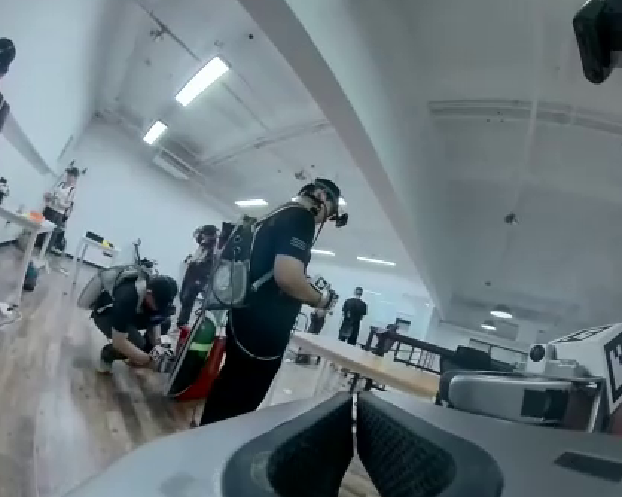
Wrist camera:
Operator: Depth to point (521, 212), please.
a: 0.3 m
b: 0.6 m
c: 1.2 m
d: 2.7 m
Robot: d
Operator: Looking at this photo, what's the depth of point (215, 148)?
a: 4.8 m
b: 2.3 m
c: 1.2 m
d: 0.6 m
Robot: a
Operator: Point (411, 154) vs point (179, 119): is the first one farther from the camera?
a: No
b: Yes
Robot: a
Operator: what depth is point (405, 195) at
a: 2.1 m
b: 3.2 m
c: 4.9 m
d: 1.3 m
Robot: a
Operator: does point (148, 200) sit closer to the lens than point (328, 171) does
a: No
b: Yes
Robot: a
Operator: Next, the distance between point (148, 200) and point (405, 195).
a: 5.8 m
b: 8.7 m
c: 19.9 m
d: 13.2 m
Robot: a
